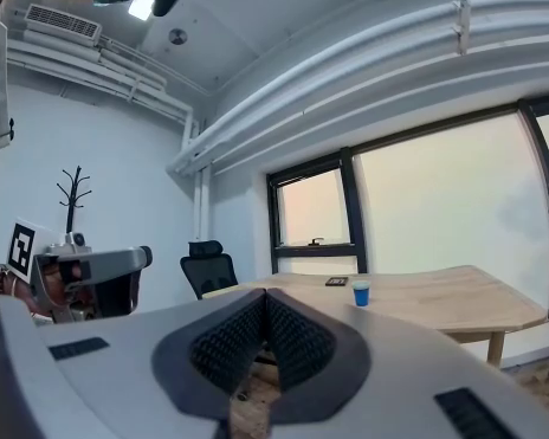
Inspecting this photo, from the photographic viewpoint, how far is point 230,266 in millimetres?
1709

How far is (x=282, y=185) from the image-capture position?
199.3 centimetres

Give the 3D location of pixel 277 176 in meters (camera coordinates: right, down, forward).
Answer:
(0.036, -0.490, 2.013)

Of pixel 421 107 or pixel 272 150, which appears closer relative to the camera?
pixel 421 107

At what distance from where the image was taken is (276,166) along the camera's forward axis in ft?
6.08

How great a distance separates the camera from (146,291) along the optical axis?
5.979 ft

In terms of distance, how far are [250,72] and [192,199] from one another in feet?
6.39

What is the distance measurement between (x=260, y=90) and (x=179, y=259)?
219.4 centimetres

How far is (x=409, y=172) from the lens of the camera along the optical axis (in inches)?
49.14

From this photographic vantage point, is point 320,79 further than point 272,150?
No

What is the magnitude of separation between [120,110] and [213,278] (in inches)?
95.37

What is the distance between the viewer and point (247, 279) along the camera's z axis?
1.80 m

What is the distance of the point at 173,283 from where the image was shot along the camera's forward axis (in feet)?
6.91

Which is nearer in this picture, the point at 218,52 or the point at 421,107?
the point at 421,107

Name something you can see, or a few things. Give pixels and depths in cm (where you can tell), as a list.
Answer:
- light wooden table (445, 299)
- coat stand (72, 193)
- blue paper cup (361, 294): 66.5 cm

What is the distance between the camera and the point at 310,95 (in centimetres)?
107.5

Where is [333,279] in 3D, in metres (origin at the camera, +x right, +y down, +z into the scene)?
(0.367, 0.383, 1.089)

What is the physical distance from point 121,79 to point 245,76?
61.14 inches
